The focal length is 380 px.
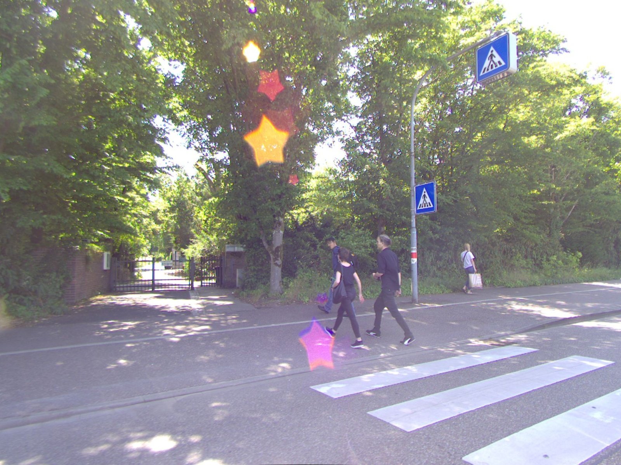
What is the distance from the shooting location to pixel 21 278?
8290 millimetres

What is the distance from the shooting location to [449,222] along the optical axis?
16.0 m

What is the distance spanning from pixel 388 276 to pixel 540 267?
45.3 feet

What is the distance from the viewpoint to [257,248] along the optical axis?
12.4 metres

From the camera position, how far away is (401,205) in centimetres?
1321

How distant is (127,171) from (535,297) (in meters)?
11.8

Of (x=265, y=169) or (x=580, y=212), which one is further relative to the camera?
(x=580, y=212)

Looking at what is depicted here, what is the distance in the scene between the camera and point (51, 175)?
27.1ft

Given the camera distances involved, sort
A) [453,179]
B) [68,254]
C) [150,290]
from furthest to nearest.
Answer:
[453,179] > [150,290] > [68,254]

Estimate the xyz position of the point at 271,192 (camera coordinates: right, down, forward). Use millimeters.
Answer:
(-1109, -1115, 10953)

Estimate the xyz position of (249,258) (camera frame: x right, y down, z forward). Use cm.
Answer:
(-197, 81, 1227)

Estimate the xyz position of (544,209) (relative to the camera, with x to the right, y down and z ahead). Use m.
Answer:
(12.77, -1.22, 20.99)

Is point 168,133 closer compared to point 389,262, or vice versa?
point 389,262

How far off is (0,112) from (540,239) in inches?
840

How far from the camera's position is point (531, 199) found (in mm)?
20729

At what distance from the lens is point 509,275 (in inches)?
611

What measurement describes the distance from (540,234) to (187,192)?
1190 inches

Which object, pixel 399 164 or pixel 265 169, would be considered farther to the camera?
pixel 399 164

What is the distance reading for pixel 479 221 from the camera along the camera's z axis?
15.5 metres

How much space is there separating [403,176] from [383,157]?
1287mm

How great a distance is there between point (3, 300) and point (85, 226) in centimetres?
321

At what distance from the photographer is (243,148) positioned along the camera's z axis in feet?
38.3

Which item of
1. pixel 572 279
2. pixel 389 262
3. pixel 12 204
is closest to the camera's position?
pixel 389 262
